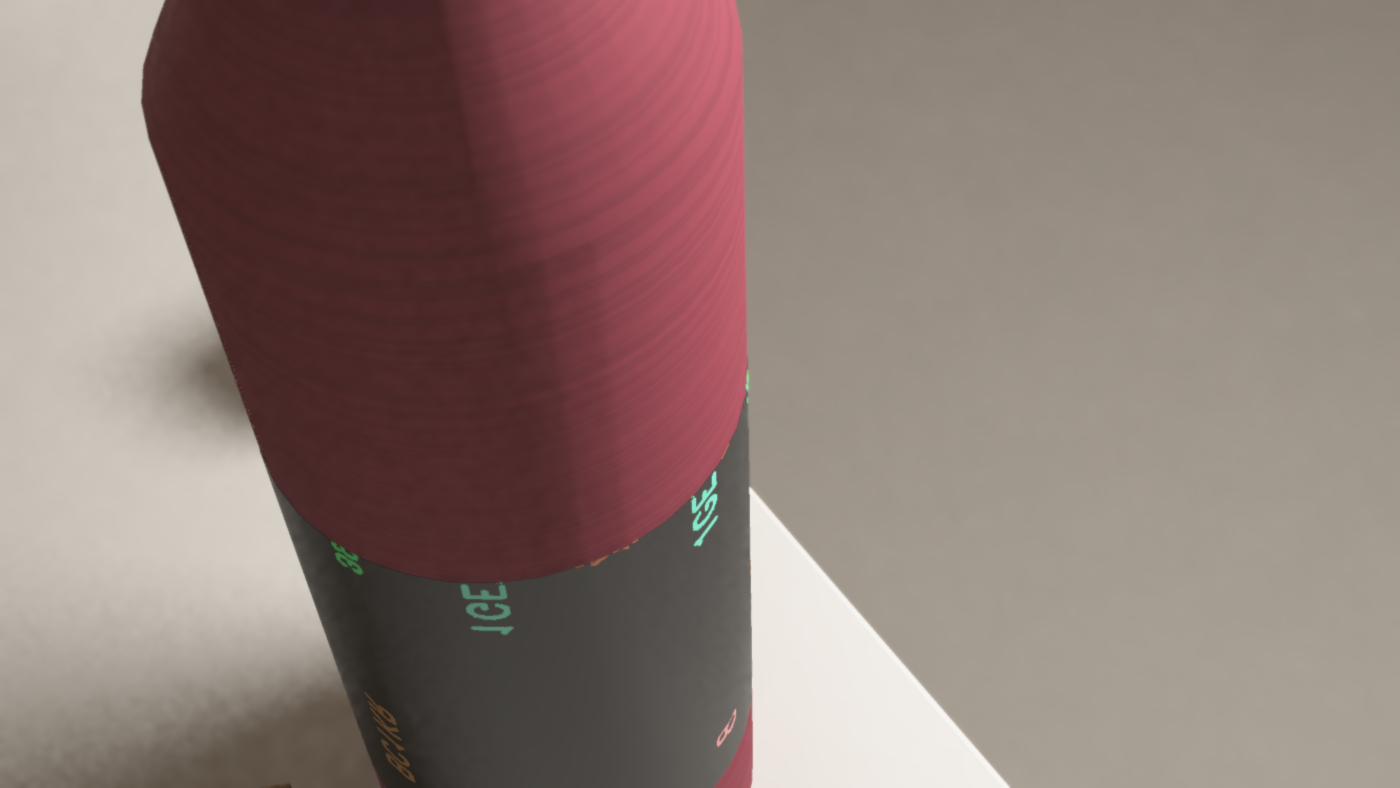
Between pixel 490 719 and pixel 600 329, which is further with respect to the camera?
pixel 490 719

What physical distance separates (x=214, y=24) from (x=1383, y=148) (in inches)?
54.23

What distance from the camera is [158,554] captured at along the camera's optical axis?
20.35 inches

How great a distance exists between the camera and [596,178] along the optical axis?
267 mm

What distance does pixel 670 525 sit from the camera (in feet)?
1.103

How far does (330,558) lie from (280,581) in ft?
0.582

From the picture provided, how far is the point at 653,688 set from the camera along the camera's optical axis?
37.3 centimetres

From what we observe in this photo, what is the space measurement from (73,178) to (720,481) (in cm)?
32.7

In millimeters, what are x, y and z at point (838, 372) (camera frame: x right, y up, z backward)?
(97, 15, -1392)

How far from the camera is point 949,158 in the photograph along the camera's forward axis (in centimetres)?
151.1

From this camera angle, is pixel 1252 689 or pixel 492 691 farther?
pixel 1252 689

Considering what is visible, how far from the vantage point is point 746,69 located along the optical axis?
157.4 cm

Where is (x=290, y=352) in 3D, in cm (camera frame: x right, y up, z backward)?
(-5.9, 0.6, -28.8)

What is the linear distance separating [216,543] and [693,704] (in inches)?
7.06

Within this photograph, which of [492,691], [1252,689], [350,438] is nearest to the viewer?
[350,438]

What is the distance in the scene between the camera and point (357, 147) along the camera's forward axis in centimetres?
25.8

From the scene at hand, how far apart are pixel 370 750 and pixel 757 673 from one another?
0.361ft

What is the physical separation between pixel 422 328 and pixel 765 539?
251mm

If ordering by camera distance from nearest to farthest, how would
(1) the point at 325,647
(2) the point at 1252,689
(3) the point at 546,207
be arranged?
(3) the point at 546,207, (1) the point at 325,647, (2) the point at 1252,689

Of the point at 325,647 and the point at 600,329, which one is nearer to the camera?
the point at 600,329

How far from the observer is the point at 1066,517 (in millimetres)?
1315

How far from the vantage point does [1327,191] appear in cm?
148.0

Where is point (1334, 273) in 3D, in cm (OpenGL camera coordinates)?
(45.7, 8.7, -143.3)
